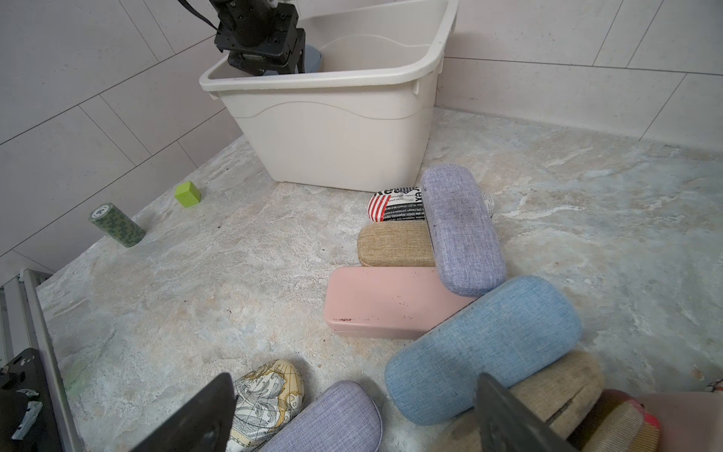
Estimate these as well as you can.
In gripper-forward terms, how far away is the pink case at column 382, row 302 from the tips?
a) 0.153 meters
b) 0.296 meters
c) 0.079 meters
a
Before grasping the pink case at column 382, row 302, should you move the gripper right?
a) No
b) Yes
b
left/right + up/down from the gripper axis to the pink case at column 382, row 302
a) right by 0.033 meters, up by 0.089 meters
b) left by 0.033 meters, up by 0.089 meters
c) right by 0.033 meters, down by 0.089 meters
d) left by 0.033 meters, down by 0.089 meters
c
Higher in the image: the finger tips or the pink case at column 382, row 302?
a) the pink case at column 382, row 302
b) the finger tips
a
